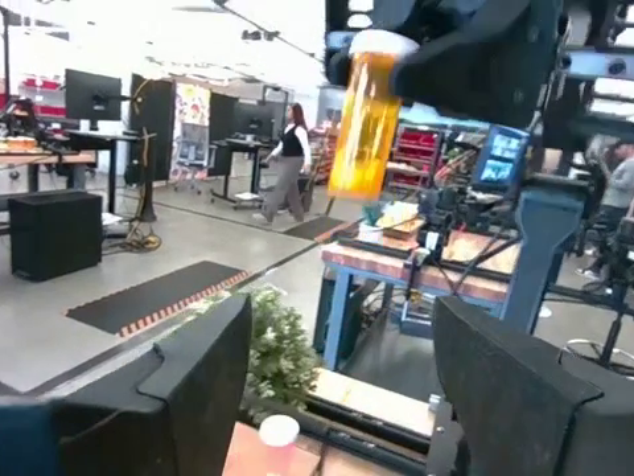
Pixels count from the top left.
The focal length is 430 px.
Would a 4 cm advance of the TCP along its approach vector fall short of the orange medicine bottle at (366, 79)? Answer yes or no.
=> Yes
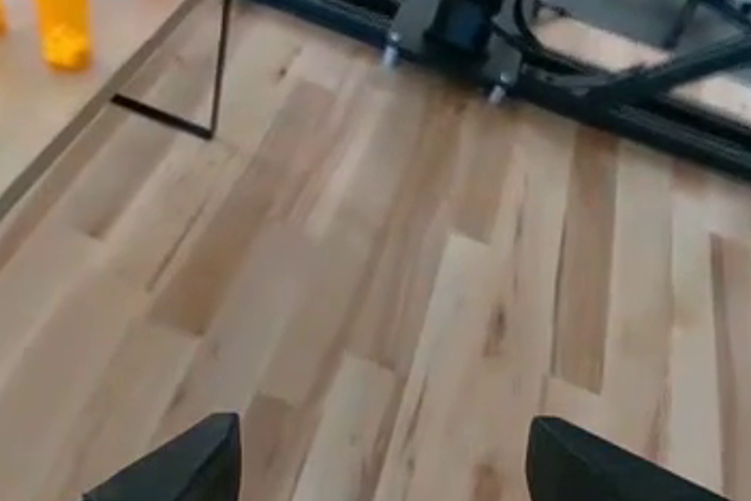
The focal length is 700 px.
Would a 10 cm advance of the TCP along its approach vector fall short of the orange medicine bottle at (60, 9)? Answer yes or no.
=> Yes
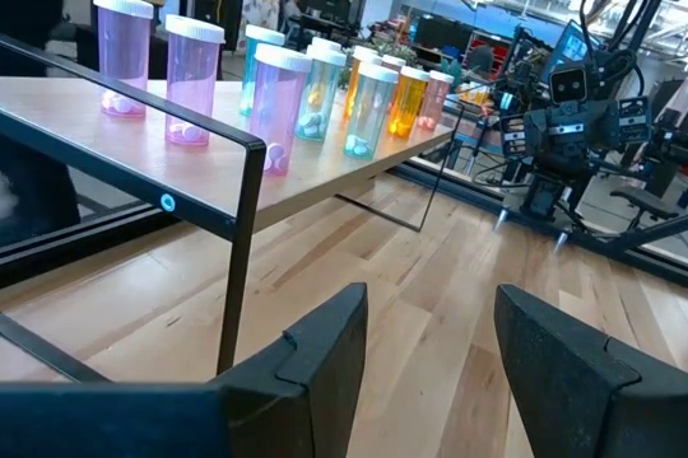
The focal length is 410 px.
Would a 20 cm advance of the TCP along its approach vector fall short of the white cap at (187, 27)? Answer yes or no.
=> No
